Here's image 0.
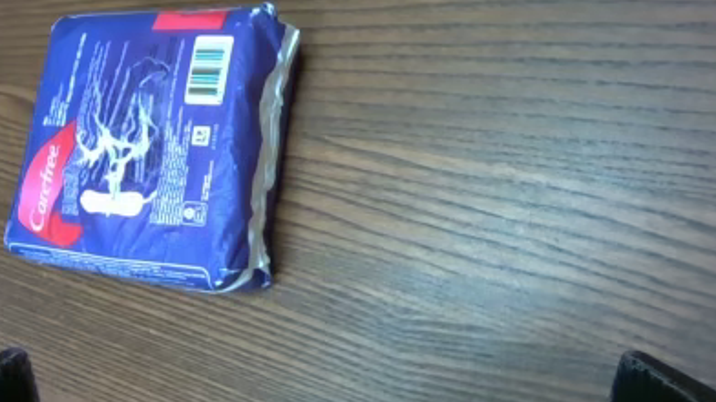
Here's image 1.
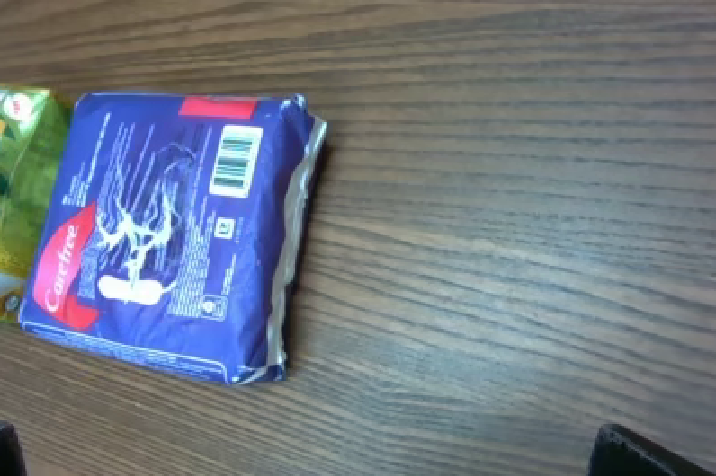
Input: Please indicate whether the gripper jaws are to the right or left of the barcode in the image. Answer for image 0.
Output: right
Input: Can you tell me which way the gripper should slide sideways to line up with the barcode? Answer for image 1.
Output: left
